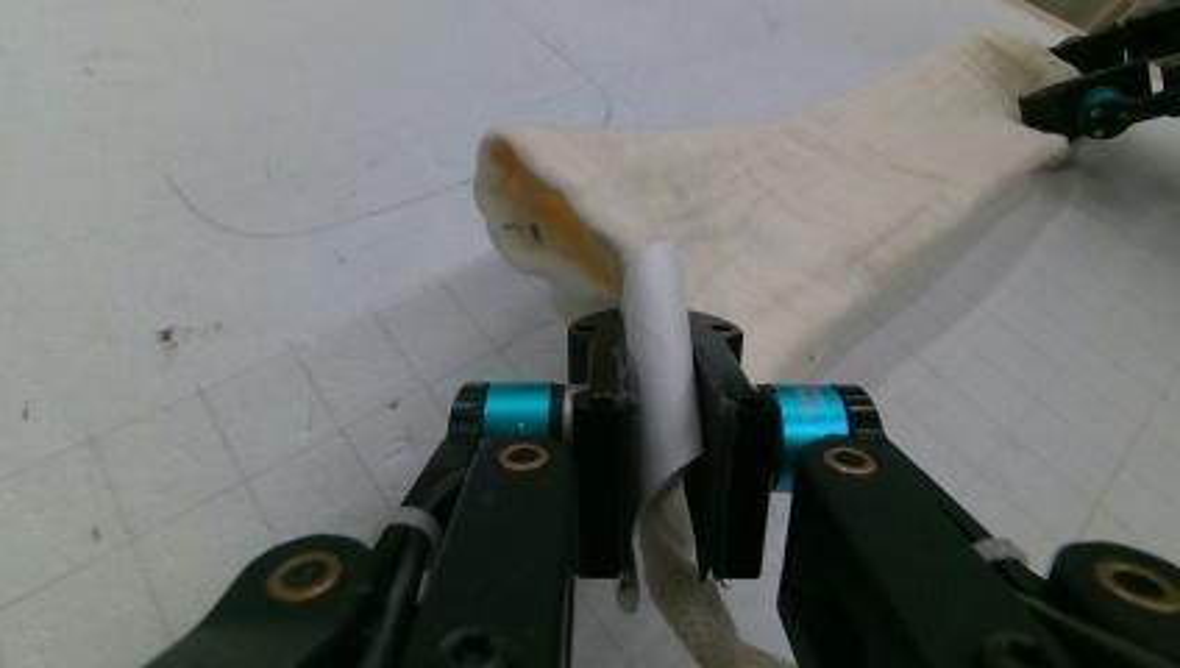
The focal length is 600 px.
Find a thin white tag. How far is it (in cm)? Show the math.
Location: (660, 366)
Endpoints: (650, 246), (670, 479)
Apparent span = √((670 − 650)² + (479 − 246)²) = 234 px
True span ≈ 3.6 cm
Distance = focal length × true span / apparent span = 600 × 3.6 / 234 = 9.2 cm
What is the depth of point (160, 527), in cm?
10.7
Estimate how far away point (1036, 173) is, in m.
0.260
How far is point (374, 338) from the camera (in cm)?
14.1
